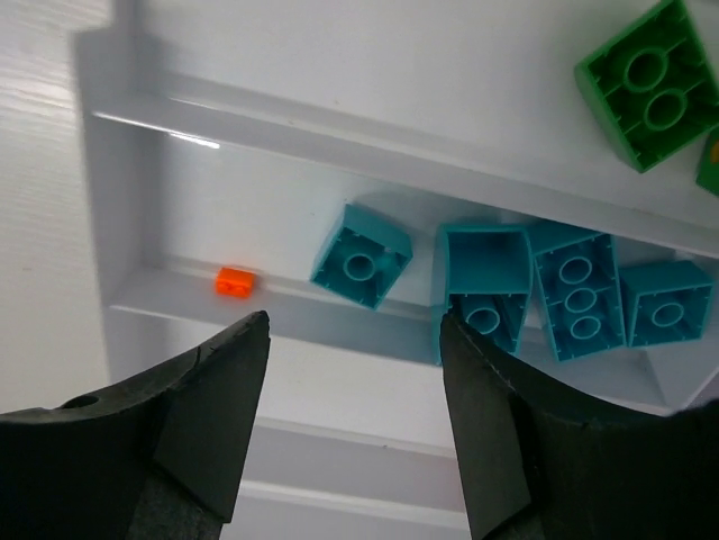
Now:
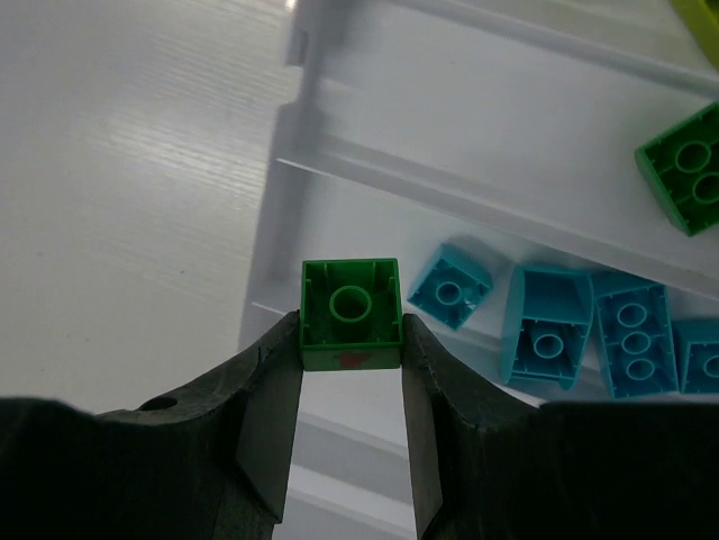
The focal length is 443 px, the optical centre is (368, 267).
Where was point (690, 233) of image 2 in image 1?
[641, 169]
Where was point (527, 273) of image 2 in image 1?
[451, 237]
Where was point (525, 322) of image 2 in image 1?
[453, 297]
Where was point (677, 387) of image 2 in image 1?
[625, 341]
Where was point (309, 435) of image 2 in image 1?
hidden
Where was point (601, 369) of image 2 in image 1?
[543, 327]
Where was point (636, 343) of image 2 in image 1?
[580, 300]
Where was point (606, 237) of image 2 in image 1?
[542, 179]
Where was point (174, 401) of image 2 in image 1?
on the gripper
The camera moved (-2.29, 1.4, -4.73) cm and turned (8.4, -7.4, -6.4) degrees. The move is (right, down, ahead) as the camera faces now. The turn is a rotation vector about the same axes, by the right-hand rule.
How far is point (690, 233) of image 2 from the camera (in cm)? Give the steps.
Match in image 1: (641, 169)
Lens distortion: small
Corrected for the turn = (641, 169) rotated by (-8.4, 7.4, 6.4) degrees = (728, 266)
Parallax in x = 728 - 690 = 38 px
Pixels from centre = 728 - 368 = 360 px
Depth = (focal length · move right - pixels from centre · move ahead) / parallax = (443 · (-2.29) - 360 · (-4.73)) / 38 = (-1014.47 - (-1702.8)) / 38 = 688.33 / 38 = 18.1 cm
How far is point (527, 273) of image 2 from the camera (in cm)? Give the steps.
Match in image 1: (451, 237)
Lens distortion: small
Corrected for the turn = (451, 237) rotated by (-8.4, 7.4, 6.4) degrees = (512, 315)
Parallax in y = 315 - 273 = 42 px
Pixels from centre = 315 - 267 = 48 px
Depth = (focal length · move down - pixels from centre · move ahead) / parallax = (443 · 1.4 - 48 · (-4.73)) / 42 = (620.2 - (-227.04)) / 42 = 847.24 / 42 = 20.2 cm
